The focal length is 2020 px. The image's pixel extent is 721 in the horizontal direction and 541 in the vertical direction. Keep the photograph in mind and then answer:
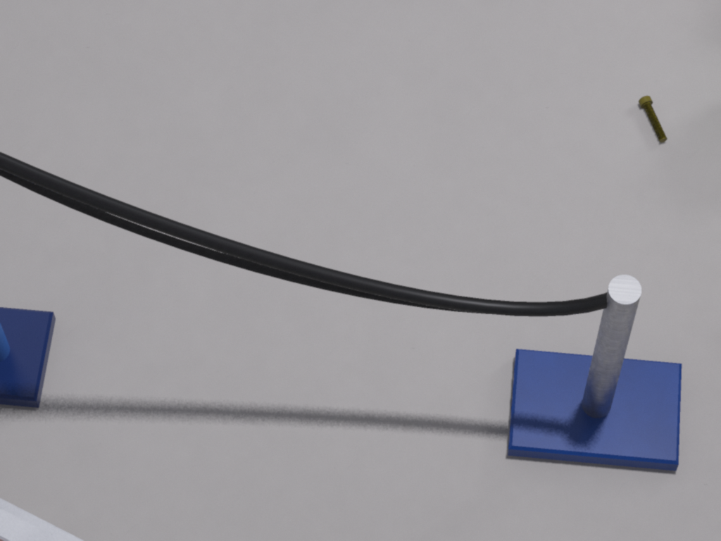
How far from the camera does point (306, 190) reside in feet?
4.65

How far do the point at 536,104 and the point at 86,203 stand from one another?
42.6 centimetres

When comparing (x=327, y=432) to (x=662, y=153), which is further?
(x=662, y=153)

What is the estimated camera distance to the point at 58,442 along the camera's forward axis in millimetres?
1331

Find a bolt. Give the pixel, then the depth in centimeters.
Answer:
[653, 117], 143.2 centimeters

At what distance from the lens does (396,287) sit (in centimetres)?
120.2

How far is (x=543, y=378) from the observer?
4.374ft

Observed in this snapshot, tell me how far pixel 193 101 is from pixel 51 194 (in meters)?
0.33

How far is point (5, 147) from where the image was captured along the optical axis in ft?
4.70

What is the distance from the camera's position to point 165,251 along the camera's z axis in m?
1.40

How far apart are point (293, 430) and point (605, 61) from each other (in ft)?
1.19

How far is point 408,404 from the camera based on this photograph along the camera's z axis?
1.34 metres

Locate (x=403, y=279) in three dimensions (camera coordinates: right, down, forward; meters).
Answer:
(0.029, 0.006, 1.384)

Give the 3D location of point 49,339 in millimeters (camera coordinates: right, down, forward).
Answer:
(-209, 47, 1356)

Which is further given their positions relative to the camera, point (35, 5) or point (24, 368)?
point (35, 5)

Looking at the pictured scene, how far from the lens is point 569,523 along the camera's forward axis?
4.276 ft

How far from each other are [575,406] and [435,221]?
6.76 inches
